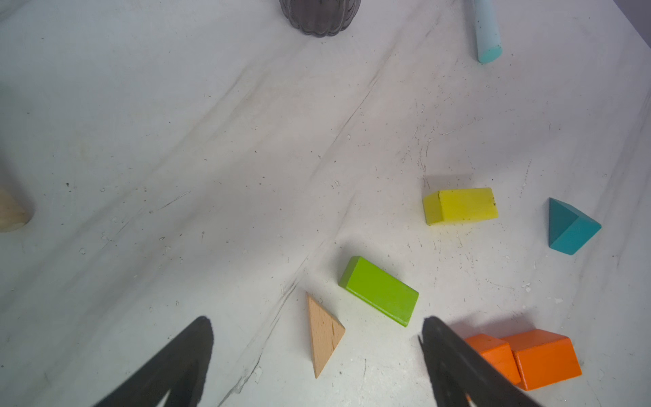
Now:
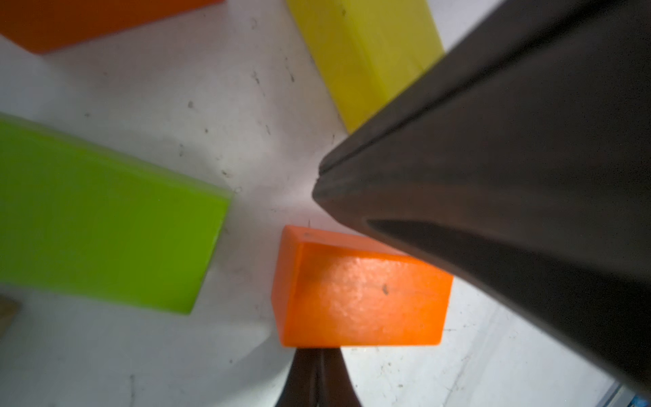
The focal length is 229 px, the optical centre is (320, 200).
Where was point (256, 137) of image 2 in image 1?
[409, 267]
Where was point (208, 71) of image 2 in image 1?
[394, 244]
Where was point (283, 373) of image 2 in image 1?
[420, 378]
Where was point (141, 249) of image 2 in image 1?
[396, 304]
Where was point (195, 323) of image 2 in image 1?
[386, 342]
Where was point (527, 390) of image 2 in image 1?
out of view
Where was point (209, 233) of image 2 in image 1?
[412, 301]
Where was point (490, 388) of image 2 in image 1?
out of view
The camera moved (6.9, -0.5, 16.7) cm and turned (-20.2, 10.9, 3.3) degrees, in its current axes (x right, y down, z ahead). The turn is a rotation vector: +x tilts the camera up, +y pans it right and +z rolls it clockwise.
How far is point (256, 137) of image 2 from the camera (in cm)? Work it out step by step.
In image 1: (409, 267)
Lens distortion: small
With the camera's turn undone = (409, 267) rotated by (20.2, -10.9, -3.3) degrees = (360, 179)
Disparity in x = 360 − 256 = 104 px
Pixels from centre = 360 − 320 = 40 px
Depth = (focal length × move right − pixels from centre × move ahead) ÷ disparity = (229 × 6.9 − 40 × 16.7) ÷ 104 = (1580.1 − 668) ÷ 104 = 912.1 ÷ 104 = 8.8 cm
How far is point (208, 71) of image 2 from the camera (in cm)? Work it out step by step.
In image 1: (394, 244)
Lens distortion: small, but non-square pixels can throw off triangulation
Depth by eye ≈ 8.0 cm
